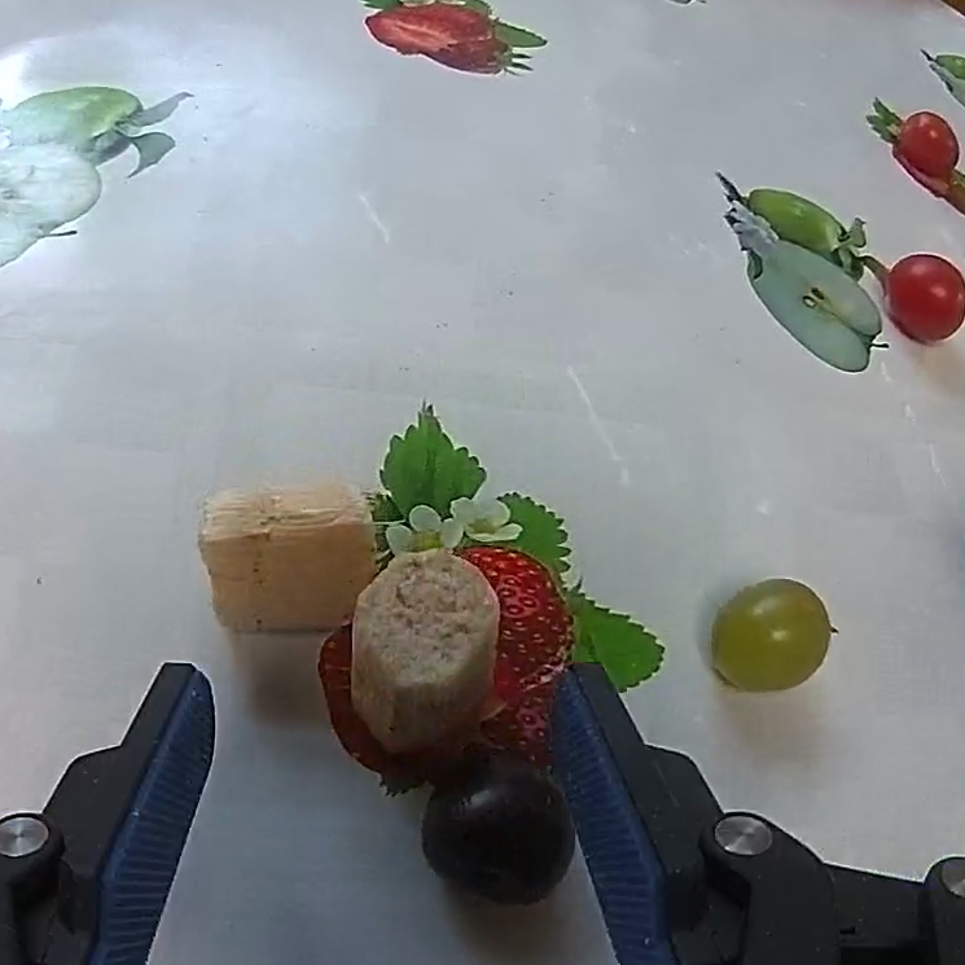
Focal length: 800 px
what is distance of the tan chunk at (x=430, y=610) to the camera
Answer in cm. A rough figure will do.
13 cm
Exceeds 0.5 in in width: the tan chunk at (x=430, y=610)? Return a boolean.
true
